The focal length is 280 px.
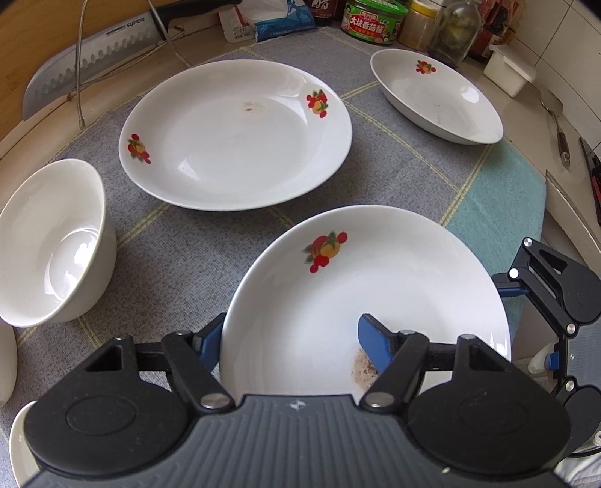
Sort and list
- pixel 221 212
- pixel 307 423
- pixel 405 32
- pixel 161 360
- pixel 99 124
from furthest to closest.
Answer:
pixel 405 32 → pixel 99 124 → pixel 221 212 → pixel 161 360 → pixel 307 423

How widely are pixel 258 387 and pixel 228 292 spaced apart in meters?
0.06

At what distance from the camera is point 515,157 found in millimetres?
279

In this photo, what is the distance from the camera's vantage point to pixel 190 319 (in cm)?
15.8

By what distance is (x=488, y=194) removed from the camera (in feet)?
0.78

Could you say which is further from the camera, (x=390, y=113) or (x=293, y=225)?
(x=390, y=113)

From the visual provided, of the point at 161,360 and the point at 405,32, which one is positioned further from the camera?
the point at 405,32

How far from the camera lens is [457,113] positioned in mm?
280

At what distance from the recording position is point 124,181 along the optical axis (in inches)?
7.51

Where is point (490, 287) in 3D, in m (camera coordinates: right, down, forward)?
(0.122, 0.023, 0.147)

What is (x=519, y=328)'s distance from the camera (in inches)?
7.15

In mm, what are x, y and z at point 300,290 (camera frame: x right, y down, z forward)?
(1, 22, 154)

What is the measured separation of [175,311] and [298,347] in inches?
3.08

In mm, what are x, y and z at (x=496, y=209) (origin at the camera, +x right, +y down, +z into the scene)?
(202, -43, 231)

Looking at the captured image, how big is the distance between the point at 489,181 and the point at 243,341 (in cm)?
29.0

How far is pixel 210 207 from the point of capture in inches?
5.98

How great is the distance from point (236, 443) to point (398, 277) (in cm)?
14.4

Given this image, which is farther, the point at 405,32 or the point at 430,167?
the point at 405,32

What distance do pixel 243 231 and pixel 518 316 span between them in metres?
0.24

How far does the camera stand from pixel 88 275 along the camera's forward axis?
4.36 inches

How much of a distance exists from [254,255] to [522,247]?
198mm

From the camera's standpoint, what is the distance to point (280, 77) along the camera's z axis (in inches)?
9.01

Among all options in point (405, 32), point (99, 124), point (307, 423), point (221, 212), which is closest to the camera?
point (307, 423)
